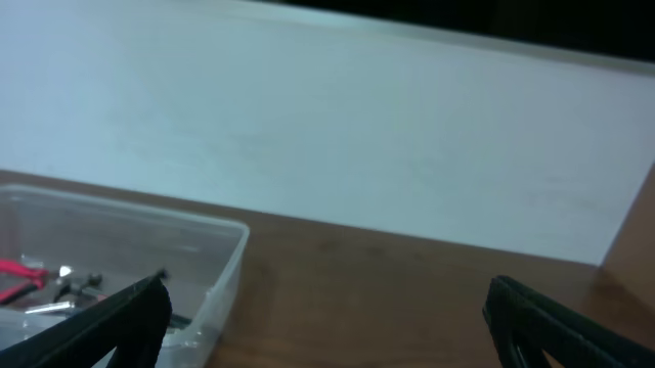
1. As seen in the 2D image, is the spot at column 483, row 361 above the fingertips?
No.
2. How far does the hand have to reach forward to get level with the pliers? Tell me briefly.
8.8 inches ahead.
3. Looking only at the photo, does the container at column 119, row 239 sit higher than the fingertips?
Yes.
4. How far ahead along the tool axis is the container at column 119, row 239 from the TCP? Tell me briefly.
About 11.3 inches.
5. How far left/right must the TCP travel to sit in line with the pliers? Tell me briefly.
Looks like 13.0 inches to the left.
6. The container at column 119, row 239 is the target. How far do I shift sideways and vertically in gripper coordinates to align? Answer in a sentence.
It's 10.6 inches to the left and 6.9 inches down.
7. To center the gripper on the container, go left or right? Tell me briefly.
left
